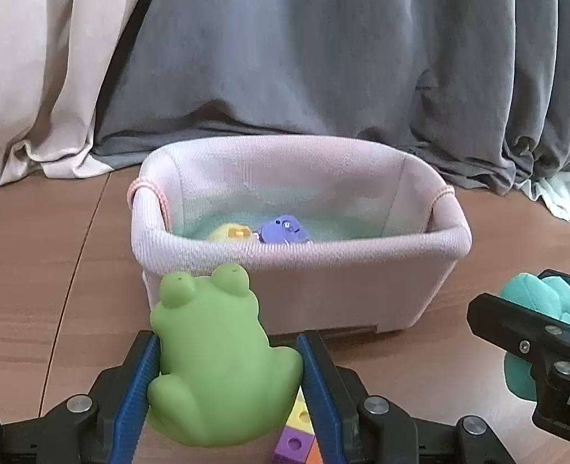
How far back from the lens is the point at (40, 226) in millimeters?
approx. 332 mm
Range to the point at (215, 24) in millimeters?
approx. 361 mm
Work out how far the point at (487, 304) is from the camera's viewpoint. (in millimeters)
approx. 124 mm
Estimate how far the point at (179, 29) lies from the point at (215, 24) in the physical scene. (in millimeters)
approx. 44 mm
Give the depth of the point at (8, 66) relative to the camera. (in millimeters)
approx. 270 mm
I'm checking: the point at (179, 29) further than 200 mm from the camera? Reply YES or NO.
YES
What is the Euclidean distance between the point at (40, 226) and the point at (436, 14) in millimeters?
approx. 671 mm
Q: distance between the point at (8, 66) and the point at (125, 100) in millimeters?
approx. 173 mm
